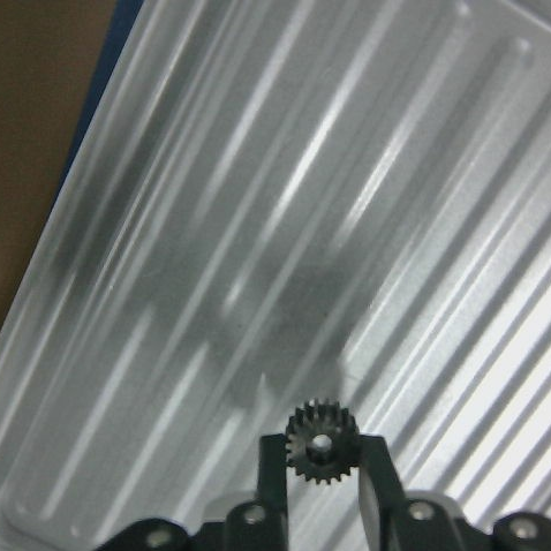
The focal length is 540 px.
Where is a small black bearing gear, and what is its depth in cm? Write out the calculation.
Position in the image: (322, 432)
Edges: (322, 402), (322, 480)
Size in the image = 480 - 402 = 78 px
Real size ≈ 2.0 cm
Depth = focal length * real size / size in the image = 540 * 2.0 / 78 = 13.8 cm
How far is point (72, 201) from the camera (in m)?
0.157
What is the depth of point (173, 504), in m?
0.181
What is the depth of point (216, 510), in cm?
11.3
